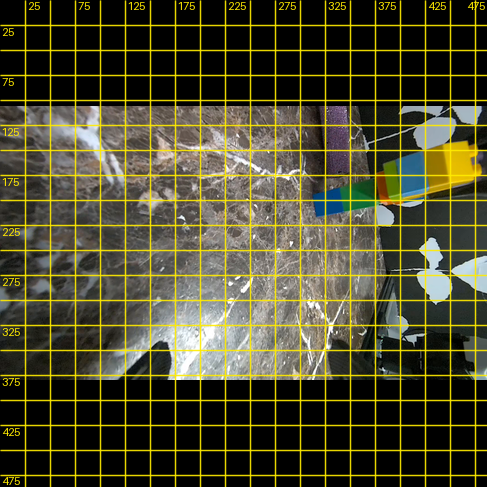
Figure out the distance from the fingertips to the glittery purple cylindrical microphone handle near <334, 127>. about 329 mm
